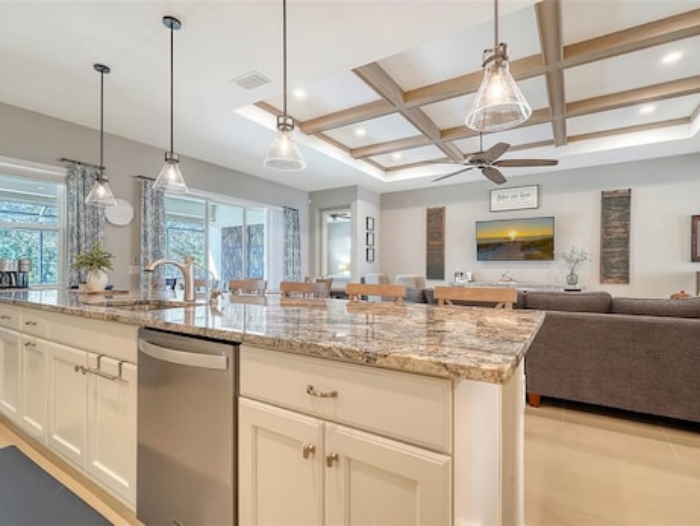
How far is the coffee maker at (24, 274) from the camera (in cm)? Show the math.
Edges: (24, 257), (23, 288)
Physical span ~ 28.5 cm
Apparent span = sqrt((24 - 23)**2 + (288 - 257)**2) = 31 px
Focal length ~ 370 px
Distance from the camera = focal length * physical span / apparent span = 370 * 28.5 / 31 = 340.2 cm
